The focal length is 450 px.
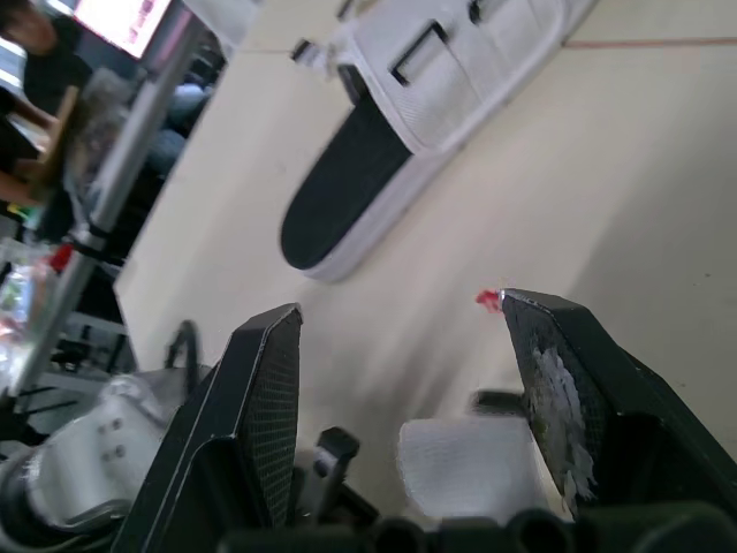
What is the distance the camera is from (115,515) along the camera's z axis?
190mm

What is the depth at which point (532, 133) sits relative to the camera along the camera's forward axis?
21.9 cm

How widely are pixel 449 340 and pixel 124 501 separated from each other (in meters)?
0.156

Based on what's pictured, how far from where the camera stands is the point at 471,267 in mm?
217

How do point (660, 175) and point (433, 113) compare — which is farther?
point (433, 113)

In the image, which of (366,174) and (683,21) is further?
(366,174)

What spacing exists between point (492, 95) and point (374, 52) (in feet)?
0.204

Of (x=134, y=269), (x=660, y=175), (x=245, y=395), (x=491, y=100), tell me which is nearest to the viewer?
(x=245, y=395)

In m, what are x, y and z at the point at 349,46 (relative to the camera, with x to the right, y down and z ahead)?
(-0.010, -0.122, 0.231)

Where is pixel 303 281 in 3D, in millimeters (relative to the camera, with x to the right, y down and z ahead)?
(-45, 0, 307)

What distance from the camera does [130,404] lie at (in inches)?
7.61

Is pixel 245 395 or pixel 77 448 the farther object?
pixel 77 448

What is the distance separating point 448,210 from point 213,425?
0.197 m

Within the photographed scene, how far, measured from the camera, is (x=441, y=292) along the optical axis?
0.738ft

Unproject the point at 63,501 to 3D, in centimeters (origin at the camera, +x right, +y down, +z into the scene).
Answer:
(-13.8, 9.9, 20.2)

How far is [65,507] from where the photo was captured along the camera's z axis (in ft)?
0.663

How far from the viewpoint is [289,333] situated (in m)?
0.090

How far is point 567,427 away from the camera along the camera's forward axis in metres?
0.072

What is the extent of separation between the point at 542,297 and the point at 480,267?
0.127 meters

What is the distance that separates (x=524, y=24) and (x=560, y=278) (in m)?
0.119

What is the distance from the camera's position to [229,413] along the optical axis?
64 millimetres

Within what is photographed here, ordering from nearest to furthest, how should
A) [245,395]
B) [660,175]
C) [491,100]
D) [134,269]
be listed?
[245,395], [660,175], [491,100], [134,269]
